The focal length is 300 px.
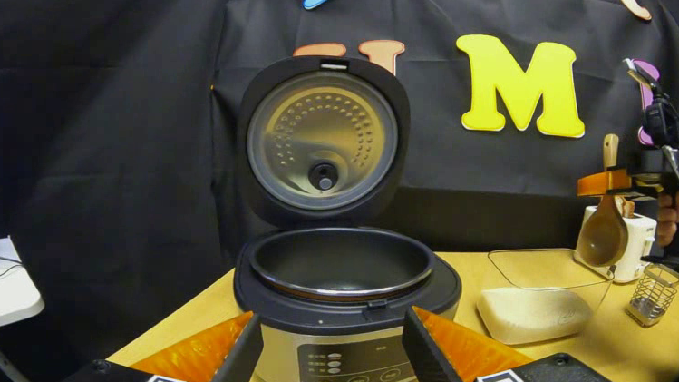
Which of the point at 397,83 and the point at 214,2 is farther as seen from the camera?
the point at 214,2

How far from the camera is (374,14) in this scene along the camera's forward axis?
0.668m

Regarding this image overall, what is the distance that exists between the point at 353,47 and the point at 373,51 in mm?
60

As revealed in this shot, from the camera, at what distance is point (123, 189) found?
582 millimetres

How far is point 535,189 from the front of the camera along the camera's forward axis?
1.863ft

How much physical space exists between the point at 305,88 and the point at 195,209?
0.615m

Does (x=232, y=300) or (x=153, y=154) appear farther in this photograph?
(x=153, y=154)

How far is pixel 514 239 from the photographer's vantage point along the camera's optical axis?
62.2cm

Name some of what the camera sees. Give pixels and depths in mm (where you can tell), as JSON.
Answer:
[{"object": "rice cooker", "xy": [345, 318], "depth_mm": 173}, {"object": "wooden spoon", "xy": [605, 232]}, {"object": "wire chopstick holder", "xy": [651, 295]}]

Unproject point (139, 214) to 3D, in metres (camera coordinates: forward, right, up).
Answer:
(0.618, -0.523, -0.068)

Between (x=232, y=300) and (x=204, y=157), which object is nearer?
(x=232, y=300)

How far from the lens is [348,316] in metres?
0.177

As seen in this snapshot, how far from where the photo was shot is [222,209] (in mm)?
811

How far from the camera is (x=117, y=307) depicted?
1.800 ft

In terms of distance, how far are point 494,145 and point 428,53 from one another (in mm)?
306

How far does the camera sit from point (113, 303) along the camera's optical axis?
542mm

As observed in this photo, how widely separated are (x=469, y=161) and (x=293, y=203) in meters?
0.452

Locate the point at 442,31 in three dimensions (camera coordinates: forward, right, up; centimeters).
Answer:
(60.0, 26.8, 46.7)
